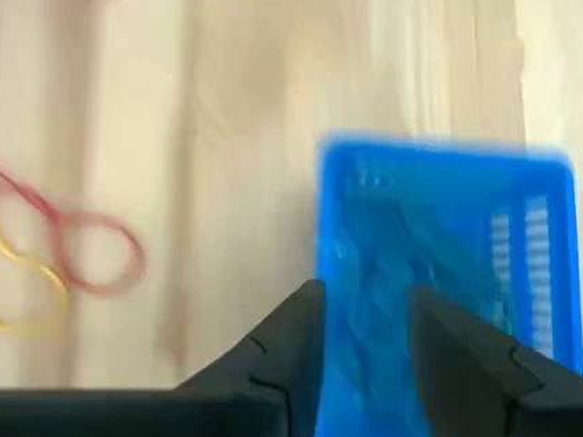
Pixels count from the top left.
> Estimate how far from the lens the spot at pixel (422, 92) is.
Roughly 24.6 cm.
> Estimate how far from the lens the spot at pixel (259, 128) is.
Roughly 23.2 cm.
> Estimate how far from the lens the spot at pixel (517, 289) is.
Roughly 20.9 cm.
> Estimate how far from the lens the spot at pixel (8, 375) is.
Roughly 20.2 cm.
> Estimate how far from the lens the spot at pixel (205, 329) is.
Roughly 21.5 cm.
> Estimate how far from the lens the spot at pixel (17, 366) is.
Roughly 20.3 cm.
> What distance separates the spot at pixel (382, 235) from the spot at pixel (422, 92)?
Roughly 8.6 cm.
